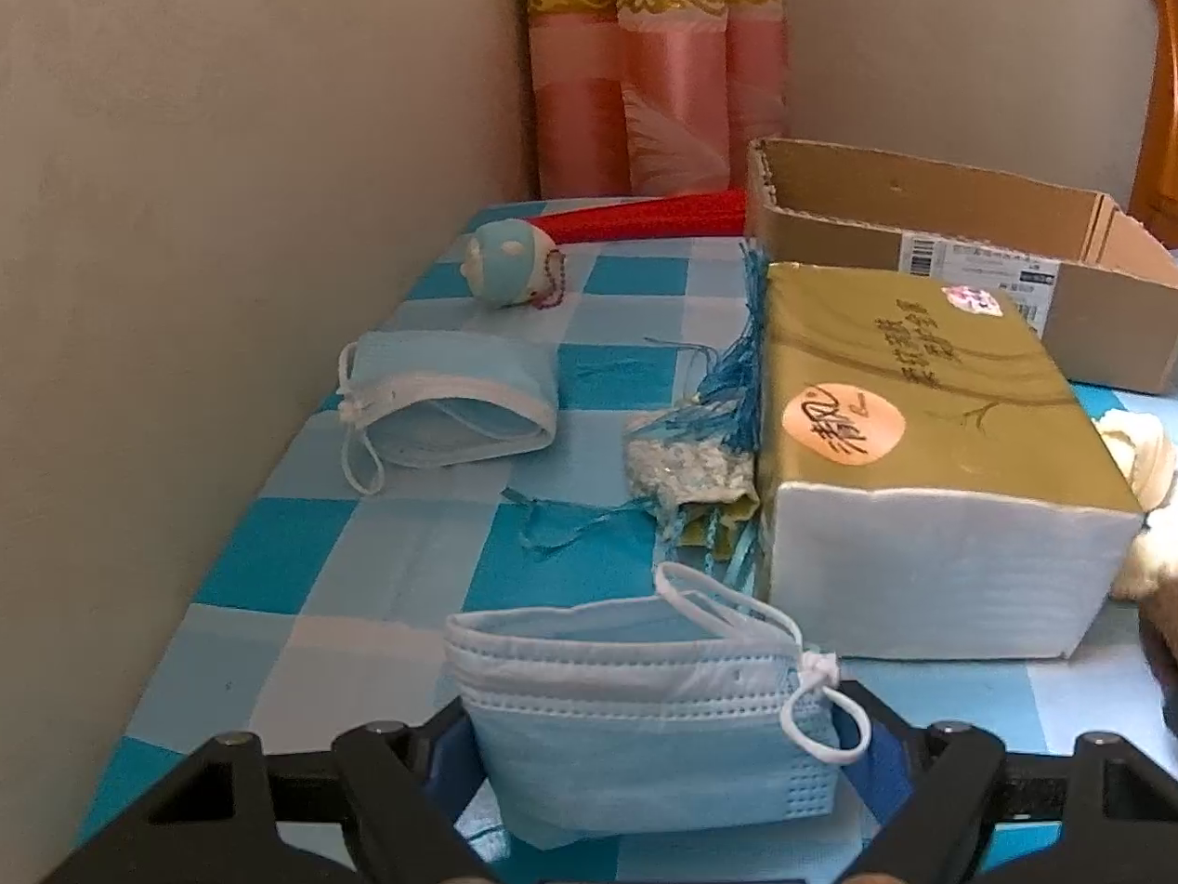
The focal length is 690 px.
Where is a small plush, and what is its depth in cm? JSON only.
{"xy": [510, 266], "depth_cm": 32.1}
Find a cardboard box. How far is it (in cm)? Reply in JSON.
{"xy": [948, 509], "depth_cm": 14.7}
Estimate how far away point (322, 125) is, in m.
0.255
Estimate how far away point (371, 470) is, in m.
0.252
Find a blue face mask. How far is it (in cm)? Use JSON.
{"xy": [680, 706], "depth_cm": 12.3}
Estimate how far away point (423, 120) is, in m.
0.361
